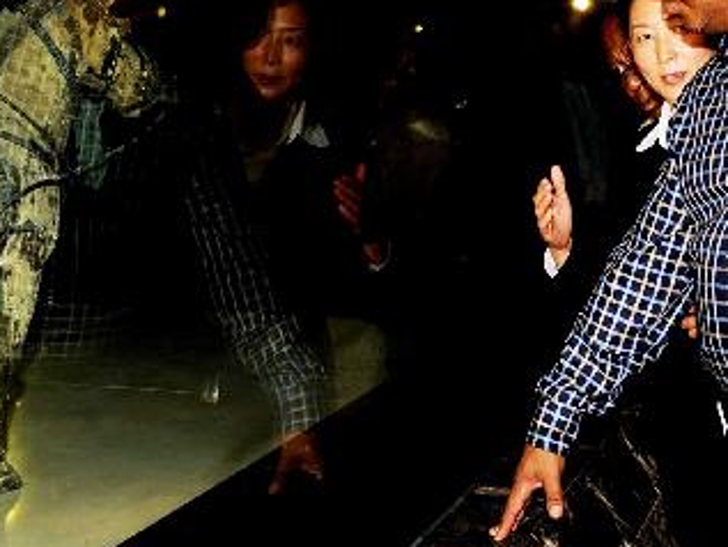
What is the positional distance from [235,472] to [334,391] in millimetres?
720

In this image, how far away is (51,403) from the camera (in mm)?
5390

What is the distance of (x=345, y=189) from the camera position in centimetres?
471

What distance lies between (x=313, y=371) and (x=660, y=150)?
154 cm

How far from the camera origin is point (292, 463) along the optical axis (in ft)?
14.6

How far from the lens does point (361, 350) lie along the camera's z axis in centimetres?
597

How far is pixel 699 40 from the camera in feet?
11.5

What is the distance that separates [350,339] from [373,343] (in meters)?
0.38

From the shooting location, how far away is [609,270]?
306 centimetres

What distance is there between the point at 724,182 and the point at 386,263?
2656 millimetres

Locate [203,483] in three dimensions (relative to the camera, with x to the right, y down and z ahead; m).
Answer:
(-0.61, 0.80, 4.58)

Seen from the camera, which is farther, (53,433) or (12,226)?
(53,433)

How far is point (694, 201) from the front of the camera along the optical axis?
286 centimetres

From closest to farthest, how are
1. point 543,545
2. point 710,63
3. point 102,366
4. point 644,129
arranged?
point 710,63 → point 543,545 → point 644,129 → point 102,366

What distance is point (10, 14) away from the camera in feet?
12.8

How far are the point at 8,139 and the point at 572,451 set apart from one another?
228cm

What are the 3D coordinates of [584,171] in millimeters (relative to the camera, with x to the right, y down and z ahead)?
(1163, -539, 6270)

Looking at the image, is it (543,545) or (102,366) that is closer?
(543,545)

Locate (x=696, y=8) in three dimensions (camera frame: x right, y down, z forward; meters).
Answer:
(0.79, -0.63, 2.81)

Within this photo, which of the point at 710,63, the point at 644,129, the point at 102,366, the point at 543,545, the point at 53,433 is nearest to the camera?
the point at 710,63

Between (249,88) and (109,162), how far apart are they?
0.64 m

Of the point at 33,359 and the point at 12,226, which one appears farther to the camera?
the point at 33,359

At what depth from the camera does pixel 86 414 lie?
5293 millimetres
